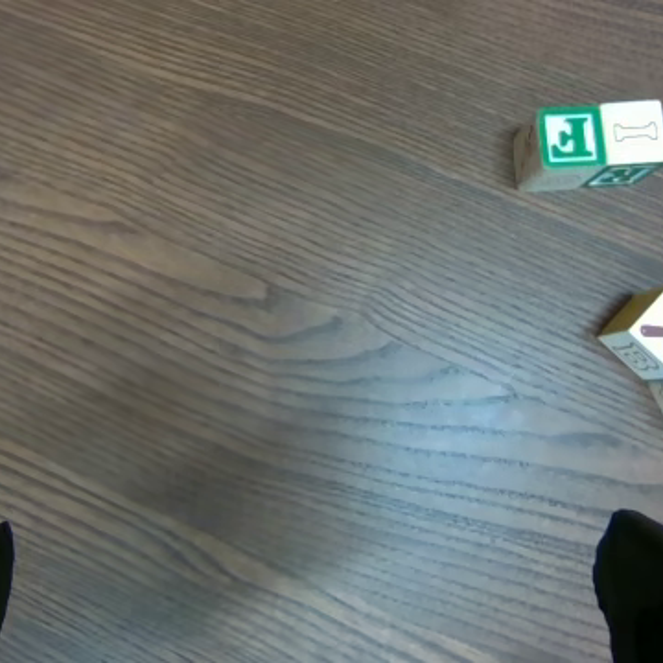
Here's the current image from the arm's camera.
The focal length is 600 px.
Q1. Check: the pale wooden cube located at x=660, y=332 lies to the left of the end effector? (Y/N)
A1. N

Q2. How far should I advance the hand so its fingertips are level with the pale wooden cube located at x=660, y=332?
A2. Around 16.8 cm

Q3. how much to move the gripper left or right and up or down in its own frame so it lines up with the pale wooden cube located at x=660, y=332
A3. 17.0 cm to the right / 4.4 cm down

